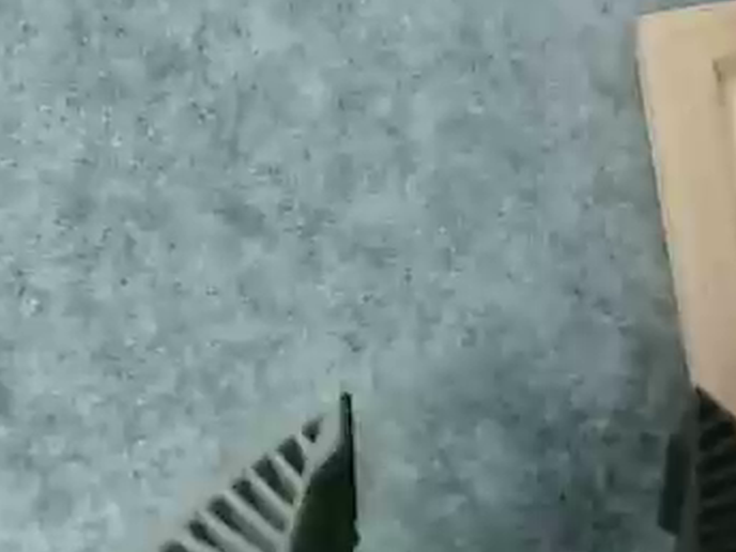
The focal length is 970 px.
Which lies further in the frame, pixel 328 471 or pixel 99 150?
pixel 99 150

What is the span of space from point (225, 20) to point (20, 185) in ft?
0.121

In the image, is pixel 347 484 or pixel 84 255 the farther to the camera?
pixel 84 255

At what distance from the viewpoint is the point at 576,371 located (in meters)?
0.132

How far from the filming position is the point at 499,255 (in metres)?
0.134

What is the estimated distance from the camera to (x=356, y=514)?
0.365 ft

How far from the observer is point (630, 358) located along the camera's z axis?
0.431 feet

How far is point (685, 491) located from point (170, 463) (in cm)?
7.0

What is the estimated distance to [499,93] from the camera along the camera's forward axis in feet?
0.447

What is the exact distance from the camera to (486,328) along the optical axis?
13.3 cm

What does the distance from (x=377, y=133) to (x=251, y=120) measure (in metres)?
0.018

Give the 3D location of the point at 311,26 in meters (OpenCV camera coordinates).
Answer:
(-0.008, -0.035, 0.139)

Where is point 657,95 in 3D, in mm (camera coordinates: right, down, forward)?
(39, -24, 129)

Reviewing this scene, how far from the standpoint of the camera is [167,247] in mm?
138

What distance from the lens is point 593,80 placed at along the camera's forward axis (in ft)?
0.444

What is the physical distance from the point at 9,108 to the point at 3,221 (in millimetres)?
16

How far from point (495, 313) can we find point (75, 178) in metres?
0.062

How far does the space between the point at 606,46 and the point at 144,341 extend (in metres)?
0.076

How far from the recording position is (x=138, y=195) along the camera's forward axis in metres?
0.139

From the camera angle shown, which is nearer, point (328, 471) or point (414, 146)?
point (328, 471)

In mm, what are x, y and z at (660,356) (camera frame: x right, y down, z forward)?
(40, 11, 131)
